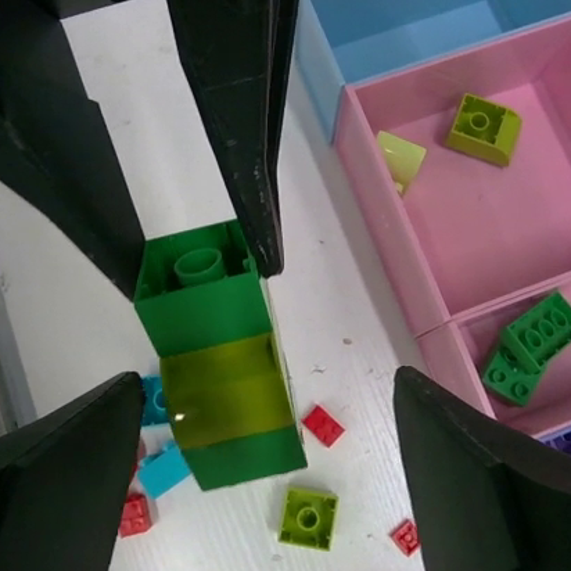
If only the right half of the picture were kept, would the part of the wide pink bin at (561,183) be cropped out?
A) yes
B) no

B

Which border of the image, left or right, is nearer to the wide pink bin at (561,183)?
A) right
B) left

A

